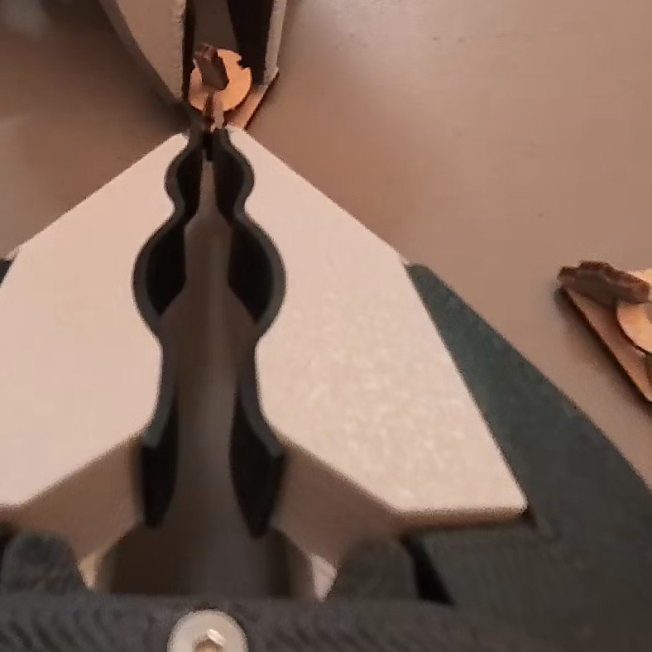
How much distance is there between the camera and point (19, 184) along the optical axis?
0.530 ft

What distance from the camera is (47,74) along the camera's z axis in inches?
6.54

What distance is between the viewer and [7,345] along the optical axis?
0.254 feet

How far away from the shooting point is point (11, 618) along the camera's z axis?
5.4cm

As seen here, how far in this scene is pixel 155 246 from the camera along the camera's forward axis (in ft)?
0.313

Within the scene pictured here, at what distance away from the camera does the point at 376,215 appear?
0.525 ft

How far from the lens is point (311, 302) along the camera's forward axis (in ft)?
0.294

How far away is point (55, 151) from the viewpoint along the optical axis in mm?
163

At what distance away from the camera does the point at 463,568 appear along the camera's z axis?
6.8cm
